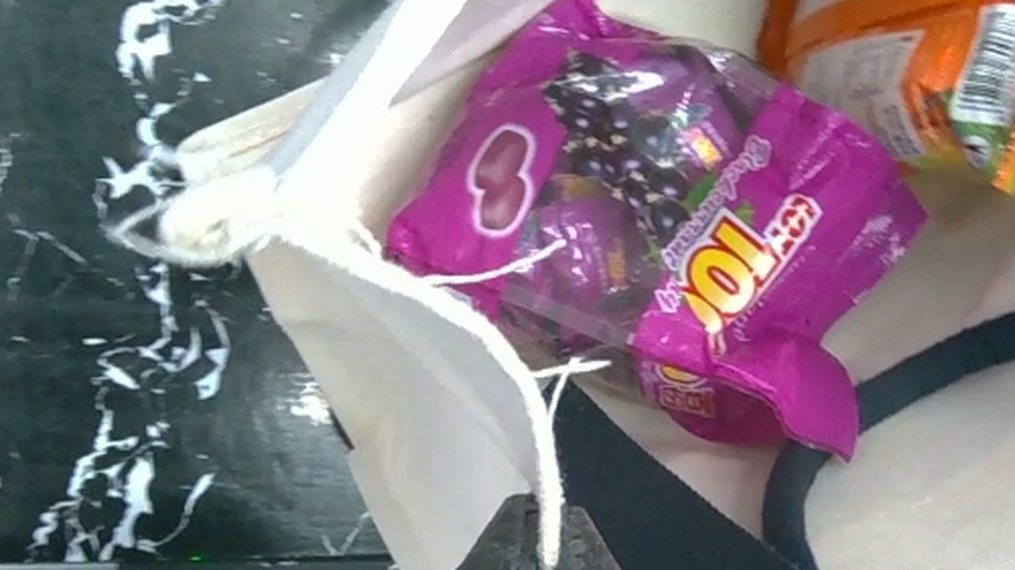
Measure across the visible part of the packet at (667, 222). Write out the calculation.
True size ≈ 15.8 cm
Opposite edges: (455, 128), (854, 305)
Size in pixels = √((854 − 455)² + (305 − 128)²) = 436 px
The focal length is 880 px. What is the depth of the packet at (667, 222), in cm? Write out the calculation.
Depth = focal length × true size ÷ size in pixels = 880 × 15.8 ÷ 436 = 31.9 cm
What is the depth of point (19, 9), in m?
0.305
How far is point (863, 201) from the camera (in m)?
0.301
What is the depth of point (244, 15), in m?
0.328
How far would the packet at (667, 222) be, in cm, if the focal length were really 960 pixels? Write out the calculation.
Depth = focal length × true size ÷ size in pixels = 960 × 15.8 ÷ 436 = 34.8 cm
